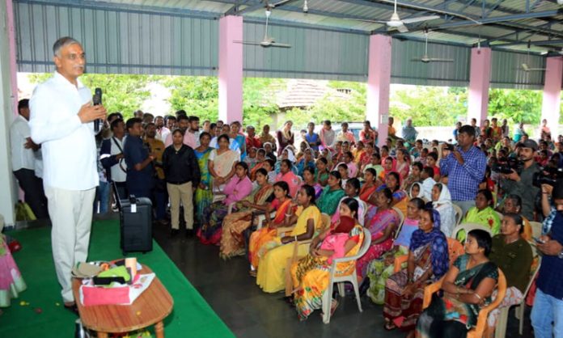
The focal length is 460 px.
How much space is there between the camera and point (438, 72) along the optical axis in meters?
13.1

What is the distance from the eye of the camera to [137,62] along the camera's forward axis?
8.55 m

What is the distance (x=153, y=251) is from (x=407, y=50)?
389 inches

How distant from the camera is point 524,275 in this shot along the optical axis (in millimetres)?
3053

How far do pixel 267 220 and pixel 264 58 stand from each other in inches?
236

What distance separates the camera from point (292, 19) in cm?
1001

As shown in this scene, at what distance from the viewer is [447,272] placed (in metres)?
2.95

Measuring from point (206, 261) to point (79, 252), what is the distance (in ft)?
6.63

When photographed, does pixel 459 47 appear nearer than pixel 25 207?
No

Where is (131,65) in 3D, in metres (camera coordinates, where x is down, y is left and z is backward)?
(-1.90, 2.76, -8.48)

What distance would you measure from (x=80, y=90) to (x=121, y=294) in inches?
46.1

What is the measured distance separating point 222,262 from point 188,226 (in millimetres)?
974

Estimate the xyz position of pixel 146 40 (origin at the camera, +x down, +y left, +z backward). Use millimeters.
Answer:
(-2399, 2520, -8617)

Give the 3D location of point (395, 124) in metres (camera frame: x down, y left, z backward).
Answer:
(-1.76, -4.57, -18.38)

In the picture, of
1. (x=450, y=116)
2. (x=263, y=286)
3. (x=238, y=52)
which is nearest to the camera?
(x=263, y=286)

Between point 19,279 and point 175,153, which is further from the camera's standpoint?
point 175,153

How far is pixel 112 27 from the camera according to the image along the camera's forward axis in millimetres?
8195

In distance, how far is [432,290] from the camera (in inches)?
117

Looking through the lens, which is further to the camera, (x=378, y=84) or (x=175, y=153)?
(x=378, y=84)

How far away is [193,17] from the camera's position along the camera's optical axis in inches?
352

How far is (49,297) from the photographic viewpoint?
10.3 feet

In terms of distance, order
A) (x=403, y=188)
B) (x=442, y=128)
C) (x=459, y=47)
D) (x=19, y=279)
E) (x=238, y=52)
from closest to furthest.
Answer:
(x=19, y=279)
(x=403, y=188)
(x=238, y=52)
(x=459, y=47)
(x=442, y=128)

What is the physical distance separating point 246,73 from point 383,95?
363 centimetres
